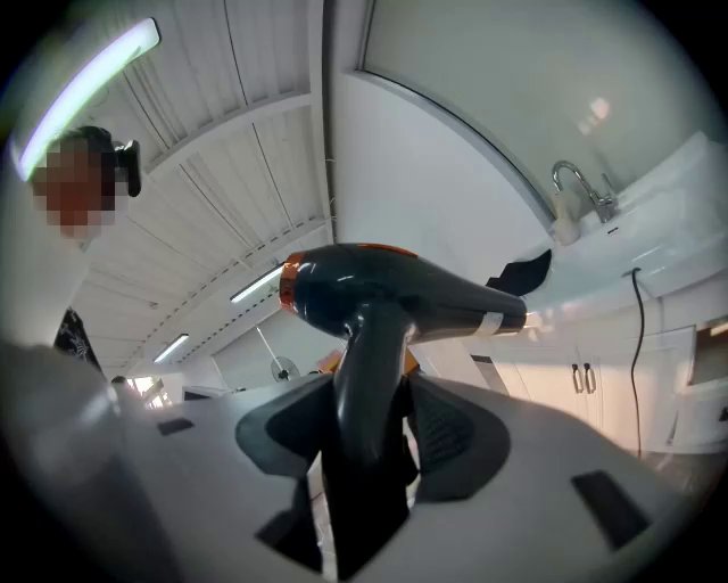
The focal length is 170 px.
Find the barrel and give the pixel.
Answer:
[387, 292]

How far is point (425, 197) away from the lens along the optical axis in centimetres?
101.8

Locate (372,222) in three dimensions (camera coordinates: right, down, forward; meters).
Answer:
(0.051, -0.733, 1.826)

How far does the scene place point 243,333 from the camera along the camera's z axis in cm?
372.2

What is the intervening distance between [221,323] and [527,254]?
16.958 feet

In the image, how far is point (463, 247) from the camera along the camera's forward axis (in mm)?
977

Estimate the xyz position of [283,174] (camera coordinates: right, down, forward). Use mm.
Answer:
(-1003, -1363, 1712)

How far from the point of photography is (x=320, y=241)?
345.1 cm

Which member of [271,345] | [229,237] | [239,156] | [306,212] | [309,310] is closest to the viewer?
[309,310]

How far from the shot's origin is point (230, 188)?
4.602ft

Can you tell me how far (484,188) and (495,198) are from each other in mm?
75

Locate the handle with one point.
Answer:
(370, 387)

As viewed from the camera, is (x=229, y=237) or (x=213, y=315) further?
(x=213, y=315)

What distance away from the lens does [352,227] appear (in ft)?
7.903

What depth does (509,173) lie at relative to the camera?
560 mm

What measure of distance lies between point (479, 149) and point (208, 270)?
3.291 m

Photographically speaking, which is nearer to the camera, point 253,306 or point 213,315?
point 213,315

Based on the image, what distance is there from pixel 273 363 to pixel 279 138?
421.7 centimetres

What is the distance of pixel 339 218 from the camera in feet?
8.705
